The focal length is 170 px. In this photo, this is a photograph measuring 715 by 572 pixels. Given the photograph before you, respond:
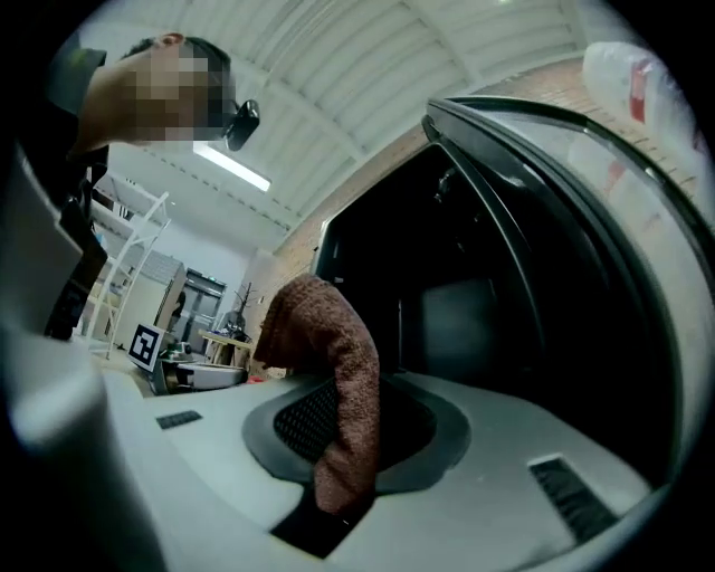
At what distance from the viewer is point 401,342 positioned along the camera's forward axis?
1.559ft

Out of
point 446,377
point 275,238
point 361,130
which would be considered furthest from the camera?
point 275,238

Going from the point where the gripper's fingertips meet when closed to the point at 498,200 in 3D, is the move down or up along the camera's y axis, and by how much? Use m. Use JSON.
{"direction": "up", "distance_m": 0.132}

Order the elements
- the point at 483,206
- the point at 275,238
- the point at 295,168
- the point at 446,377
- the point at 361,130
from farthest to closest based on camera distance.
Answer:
the point at 275,238 → the point at 295,168 → the point at 361,130 → the point at 446,377 → the point at 483,206

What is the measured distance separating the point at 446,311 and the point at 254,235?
121.85 inches

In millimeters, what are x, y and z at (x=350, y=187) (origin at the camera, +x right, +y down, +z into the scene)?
(-84, -919, 1490)

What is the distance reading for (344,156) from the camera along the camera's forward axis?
5.796ft

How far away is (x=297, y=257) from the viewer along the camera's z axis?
173.6 cm

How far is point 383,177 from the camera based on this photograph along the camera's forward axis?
0.309m

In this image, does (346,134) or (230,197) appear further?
(230,197)

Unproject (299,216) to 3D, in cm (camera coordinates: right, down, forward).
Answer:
(-99.0, -112.2, 264.1)

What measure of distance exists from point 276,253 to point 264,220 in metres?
0.648

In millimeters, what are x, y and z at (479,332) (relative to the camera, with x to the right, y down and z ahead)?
(288, 118, 344)

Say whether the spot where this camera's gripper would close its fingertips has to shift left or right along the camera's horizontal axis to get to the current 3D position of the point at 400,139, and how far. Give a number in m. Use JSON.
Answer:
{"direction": "right", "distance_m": 0.368}

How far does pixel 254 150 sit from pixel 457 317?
2.743 meters

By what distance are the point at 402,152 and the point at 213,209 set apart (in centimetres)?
292.9

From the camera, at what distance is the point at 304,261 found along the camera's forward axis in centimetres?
153.9

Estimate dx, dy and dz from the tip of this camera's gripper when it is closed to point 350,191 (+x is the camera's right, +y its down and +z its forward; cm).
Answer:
(-7.3, -89.4, 133.5)

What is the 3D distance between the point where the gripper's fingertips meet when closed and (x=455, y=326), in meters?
0.386

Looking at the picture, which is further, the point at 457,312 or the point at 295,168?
the point at 295,168

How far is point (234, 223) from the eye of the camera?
2.366 m

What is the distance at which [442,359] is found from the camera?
0.380m

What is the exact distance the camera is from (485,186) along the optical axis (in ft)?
0.455

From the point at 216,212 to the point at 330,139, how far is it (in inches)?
85.10

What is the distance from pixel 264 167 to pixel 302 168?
560 millimetres

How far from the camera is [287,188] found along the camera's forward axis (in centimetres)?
218.0

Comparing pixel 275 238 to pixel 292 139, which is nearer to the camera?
pixel 292 139
